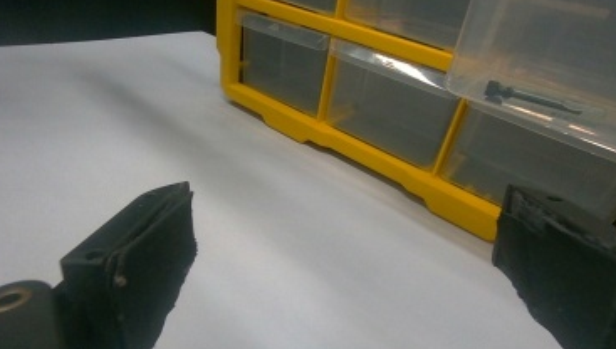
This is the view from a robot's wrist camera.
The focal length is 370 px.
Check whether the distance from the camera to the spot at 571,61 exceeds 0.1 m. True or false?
true
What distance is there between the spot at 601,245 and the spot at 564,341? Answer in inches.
approx. 0.9 in
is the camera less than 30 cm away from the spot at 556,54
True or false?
true
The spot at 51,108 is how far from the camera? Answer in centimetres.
approx. 35.8 cm
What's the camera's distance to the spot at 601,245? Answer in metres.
approx. 0.064 m
